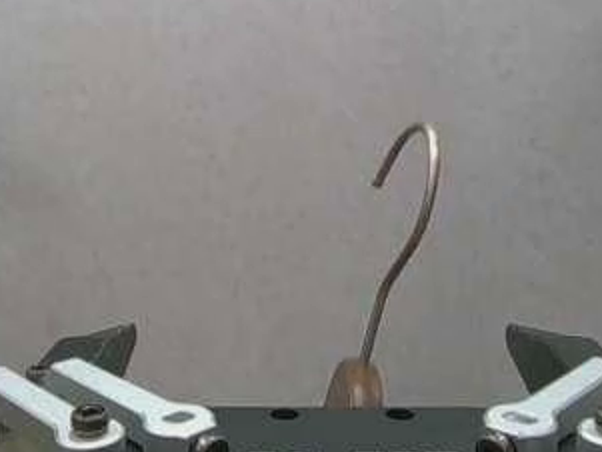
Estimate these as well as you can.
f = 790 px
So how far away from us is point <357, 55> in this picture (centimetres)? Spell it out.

one hundred seventy centimetres

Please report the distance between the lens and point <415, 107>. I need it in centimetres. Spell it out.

one hundred sixty-seven centimetres

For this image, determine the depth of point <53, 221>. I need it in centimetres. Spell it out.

one hundred sixty-three centimetres

